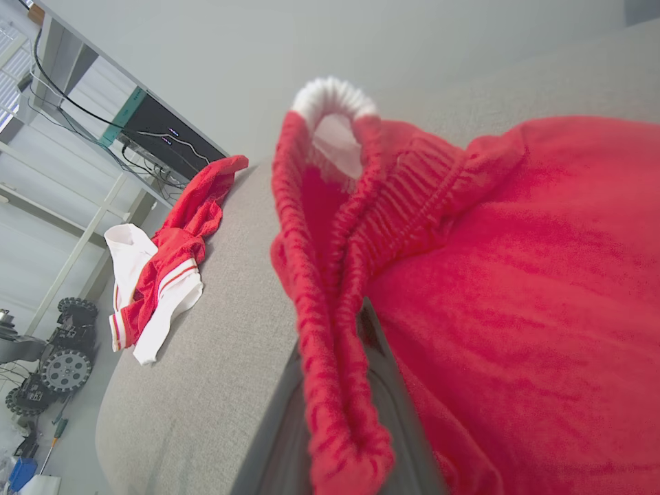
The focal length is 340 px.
From where this photo was taken, how far away is the spot at pixel 545,409? Answer in mm.
=> 111
Which is at a greater distance from the camera, the spot at pixel 546,60 or the spot at pixel 511,205?
=> spot at pixel 546,60
Give the depth of the spot at pixel 146,157 relative to the camera. Answer in mm.
=> 1713
Could you figure out which of the spot at pixel 46,227 and the spot at pixel 427,203 is farther away?
=> spot at pixel 46,227
please estimate depth for the spot at pixel 212,243
Answer in mm.
=> 451
